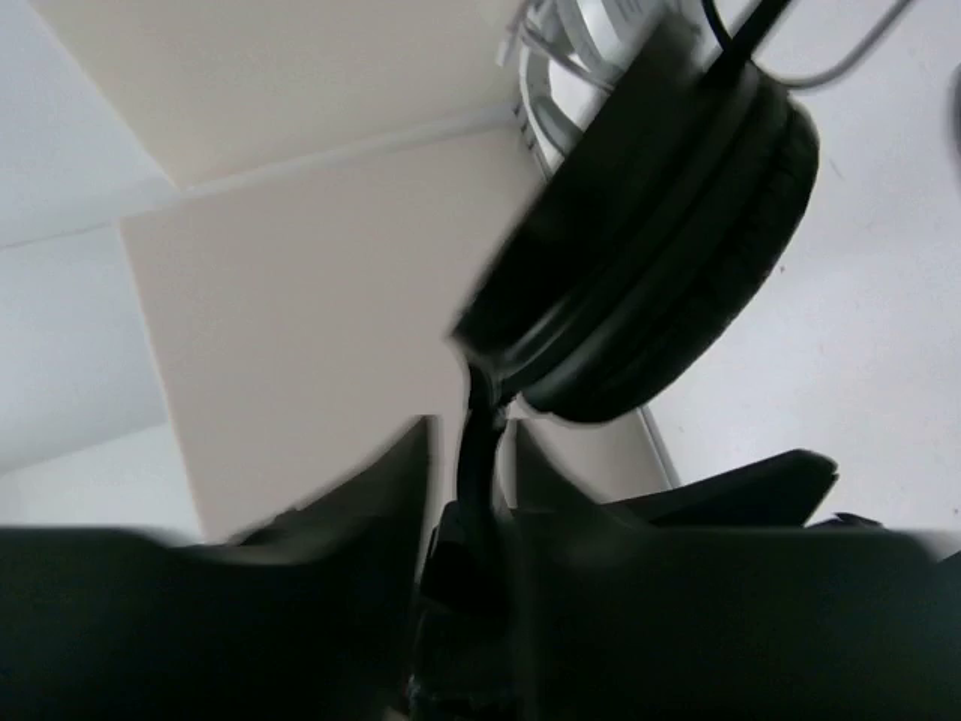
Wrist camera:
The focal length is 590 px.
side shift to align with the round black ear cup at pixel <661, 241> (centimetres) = 4 right
